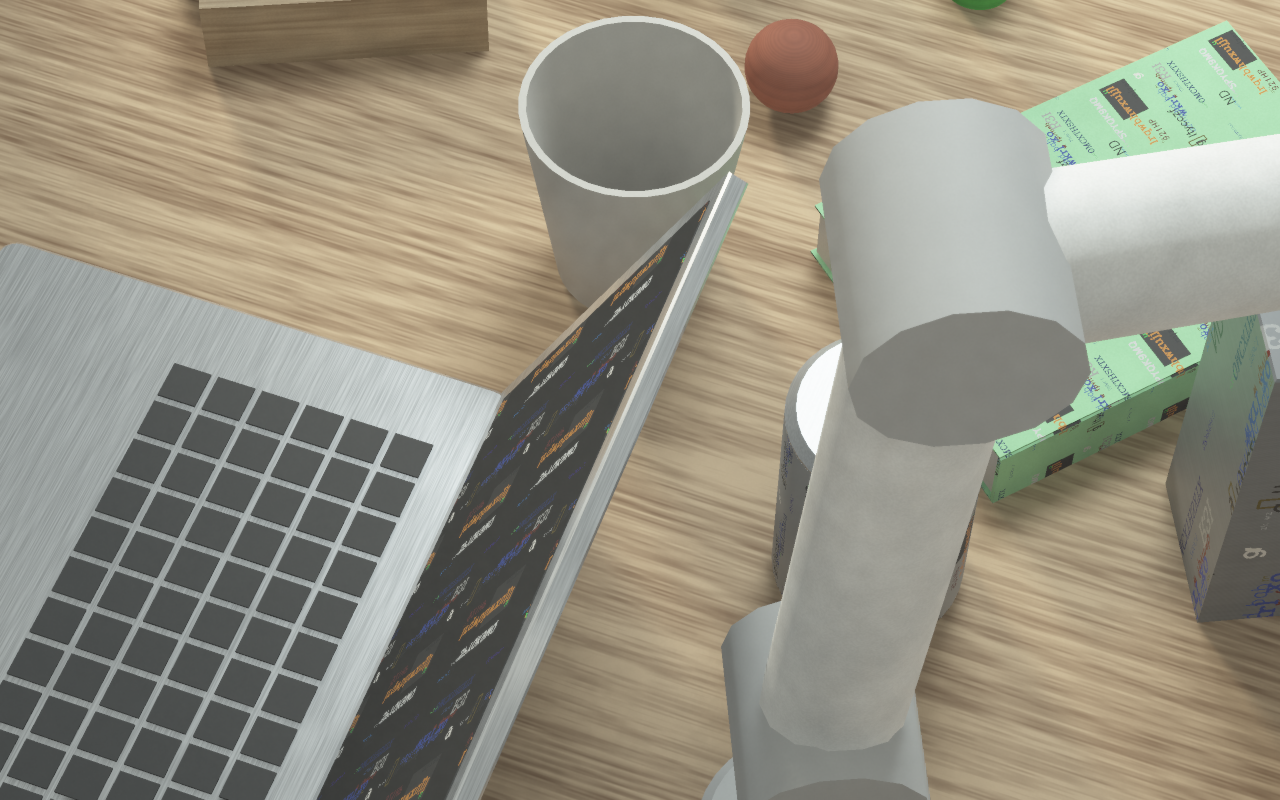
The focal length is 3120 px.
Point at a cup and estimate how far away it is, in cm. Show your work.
Location: (627, 137)
Endpoints: (540, 201), (714, 41)
Apparent size = √((714 − 540)² + (201 − 41)²) = 236 px
Actual size ≈ 9.3 cm
Distance from the camera = focal length × actual size ÷ apparent size = 3120 × 9.3 ÷ 236 = 122.9 cm
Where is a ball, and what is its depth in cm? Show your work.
Location: (791, 66)
Endpoints: (791, 19), (791, 112)
Apparent size = 112 − 19 = 93 px
Actual size ≈ 3.9 cm
Distance from the camera = focal length × actual size ÷ apparent size = 3120 × 3.9 ÷ 93 = 130.8 cm
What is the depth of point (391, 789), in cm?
102.0
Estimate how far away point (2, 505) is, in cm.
120.4
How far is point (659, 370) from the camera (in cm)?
102.4
